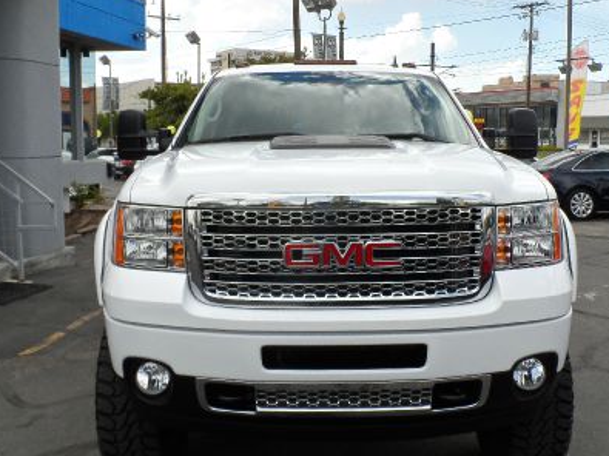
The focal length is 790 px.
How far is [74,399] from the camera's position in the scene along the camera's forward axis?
4.80 m

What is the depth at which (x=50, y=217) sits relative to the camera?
1012cm

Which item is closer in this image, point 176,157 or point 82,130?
point 176,157

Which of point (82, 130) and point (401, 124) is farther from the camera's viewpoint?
point (82, 130)

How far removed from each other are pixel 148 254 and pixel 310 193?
2.24 feet

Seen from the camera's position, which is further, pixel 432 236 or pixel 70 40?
pixel 70 40

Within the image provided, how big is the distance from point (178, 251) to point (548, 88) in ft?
227

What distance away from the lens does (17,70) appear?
9.54 m

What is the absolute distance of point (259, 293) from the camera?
2.99 m

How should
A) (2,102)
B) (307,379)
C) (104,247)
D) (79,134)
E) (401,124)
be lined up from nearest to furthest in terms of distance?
(307,379), (104,247), (401,124), (2,102), (79,134)

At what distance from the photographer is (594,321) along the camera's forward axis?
22.3ft

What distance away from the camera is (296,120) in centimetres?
442

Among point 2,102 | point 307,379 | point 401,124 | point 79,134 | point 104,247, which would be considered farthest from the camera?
point 79,134

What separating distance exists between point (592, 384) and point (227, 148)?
2857 mm

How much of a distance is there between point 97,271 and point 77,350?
8.74 feet

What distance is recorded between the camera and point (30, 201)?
980 centimetres

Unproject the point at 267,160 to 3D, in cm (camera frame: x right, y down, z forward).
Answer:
(-16, -28, 330)

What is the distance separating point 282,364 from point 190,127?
2.06 metres

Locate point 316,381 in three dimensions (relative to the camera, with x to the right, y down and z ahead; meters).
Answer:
(0.04, 0.55, 2.86)

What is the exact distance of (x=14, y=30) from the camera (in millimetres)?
9438

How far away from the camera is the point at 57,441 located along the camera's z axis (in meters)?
4.16

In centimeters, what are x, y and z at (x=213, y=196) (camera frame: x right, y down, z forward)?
(-34, -12, 298)

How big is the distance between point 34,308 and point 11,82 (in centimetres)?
344
